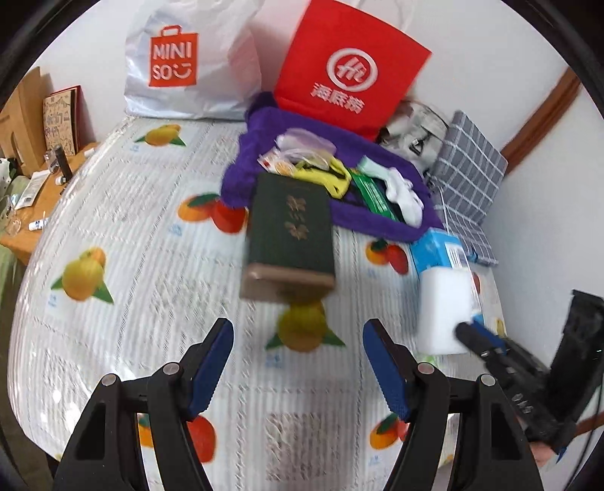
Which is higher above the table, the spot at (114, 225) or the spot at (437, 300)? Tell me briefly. It's the spot at (437, 300).
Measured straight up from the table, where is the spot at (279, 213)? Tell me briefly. Its height is 6.2 centimetres.
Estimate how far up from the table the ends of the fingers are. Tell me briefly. The tips are 9.7 centimetres up.
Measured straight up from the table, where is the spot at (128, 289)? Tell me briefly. Its height is 0.0 centimetres.
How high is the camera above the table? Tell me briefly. The camera is at 22.1 centimetres.
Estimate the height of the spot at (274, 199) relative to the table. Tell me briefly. Its height is 6.2 centimetres.
